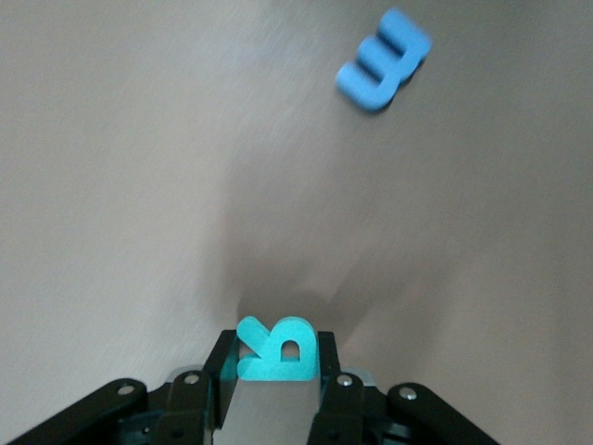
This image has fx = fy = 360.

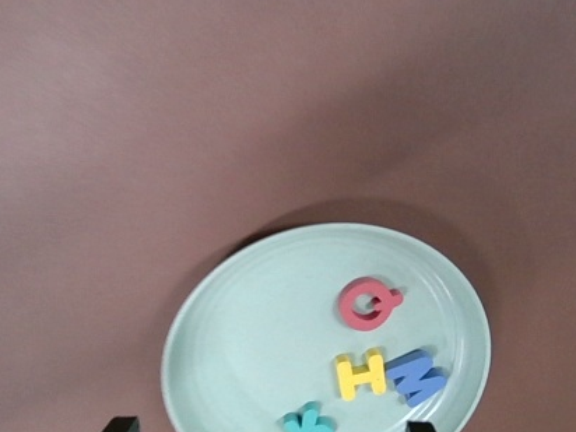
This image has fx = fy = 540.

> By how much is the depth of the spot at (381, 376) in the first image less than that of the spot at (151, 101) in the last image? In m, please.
0.121 m
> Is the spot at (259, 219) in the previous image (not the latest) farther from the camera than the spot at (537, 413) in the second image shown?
no
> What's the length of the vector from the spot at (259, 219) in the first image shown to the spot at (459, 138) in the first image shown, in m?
0.095 m
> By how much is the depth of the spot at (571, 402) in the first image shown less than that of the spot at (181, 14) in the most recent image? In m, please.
0.107 m
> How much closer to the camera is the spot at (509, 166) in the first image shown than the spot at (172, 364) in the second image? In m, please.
0.160 m
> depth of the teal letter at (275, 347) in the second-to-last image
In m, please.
0.150 m
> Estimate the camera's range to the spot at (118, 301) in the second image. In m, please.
0.325 m
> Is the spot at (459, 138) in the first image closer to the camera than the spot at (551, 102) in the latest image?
yes
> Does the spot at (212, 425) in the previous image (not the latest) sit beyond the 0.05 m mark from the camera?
yes
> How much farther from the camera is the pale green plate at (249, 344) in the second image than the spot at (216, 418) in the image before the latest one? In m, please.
0.213 m
